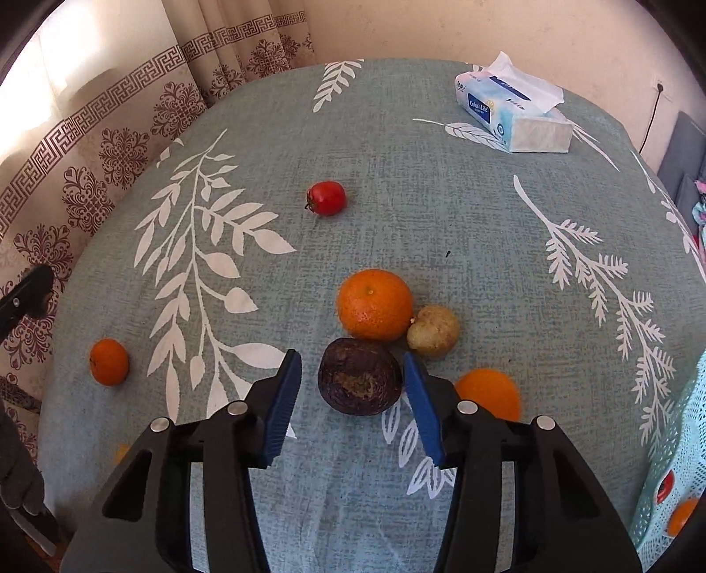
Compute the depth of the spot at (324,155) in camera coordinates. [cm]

23.5 centimeters

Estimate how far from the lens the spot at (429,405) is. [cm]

8.1 centimeters

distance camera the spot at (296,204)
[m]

0.209 meters

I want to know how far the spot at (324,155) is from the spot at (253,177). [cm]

7.2 centimeters

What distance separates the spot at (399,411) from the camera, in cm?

12.7 centimeters

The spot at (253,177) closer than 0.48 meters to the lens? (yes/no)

yes

